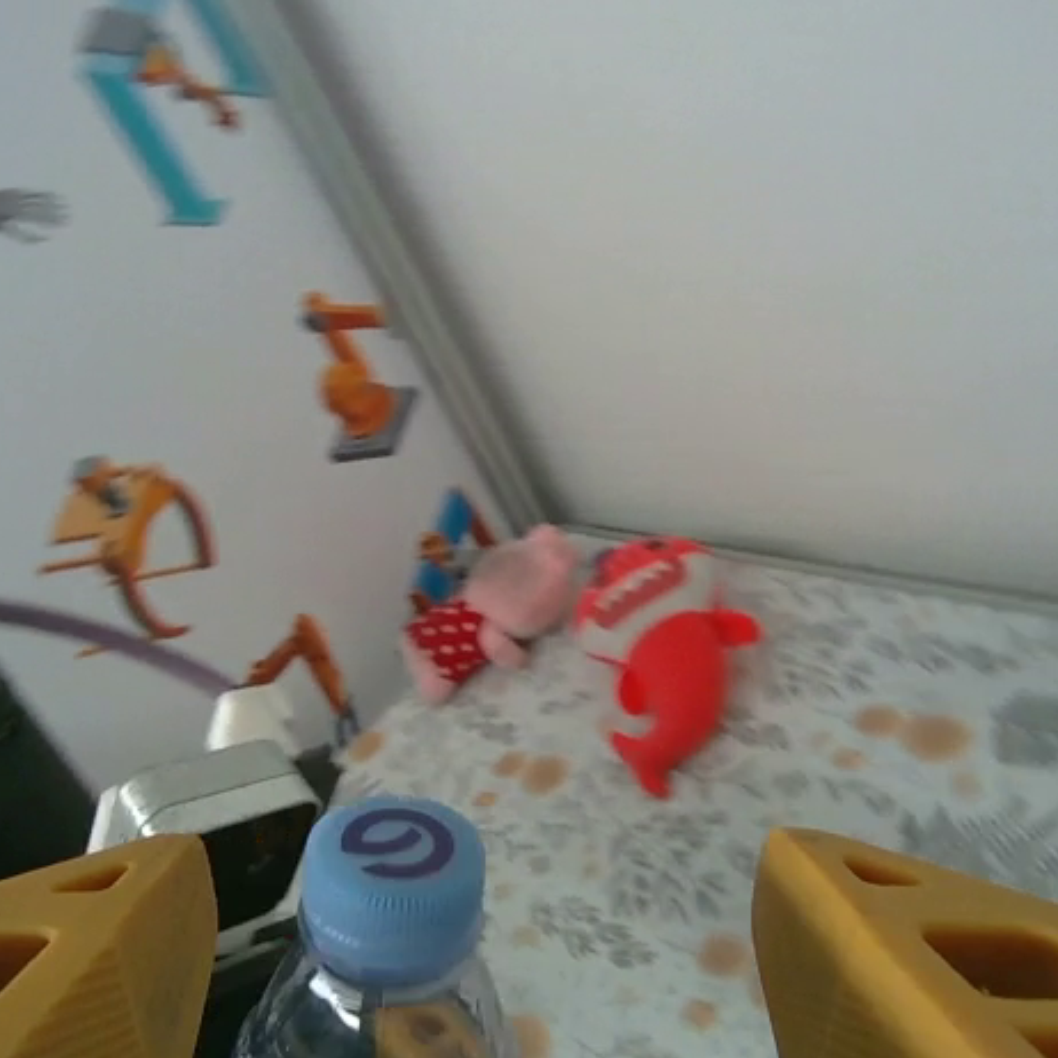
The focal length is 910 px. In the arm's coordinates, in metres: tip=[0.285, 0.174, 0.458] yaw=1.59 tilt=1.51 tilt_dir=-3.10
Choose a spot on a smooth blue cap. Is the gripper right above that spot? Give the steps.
Smooth blue cap: pixel (392, 882)
Where the gripper would land: below the picture
Gap right in the picture: about -0.032 m
Gap up in the picture: about 0.036 m
Picture right, in the arm's axes = (cos(yaw), sin(yaw)) = (cos(1.59), sin(1.59)) = (-0.019, 1.000)
Picture up, in the arm's axes = (-sin(yaw), cos(yaw)) = (-1.000, -0.019)
Move = gap right * picture right + gap up * picture up = -0.032 * (-0.019, 1.000) + 0.036 * (-1.000, -0.019) = (-0.035, -0.033) m
New position = tip + move = (0.285, 0.174) + (-0.035, -0.033) = (0.250, 0.141) m
Length of the move = sqrt((-0.035)^2 + (-0.033)^2) = 0.048 m
Lined up (within 0.02 m)? 0.048 >= 0.02, so no
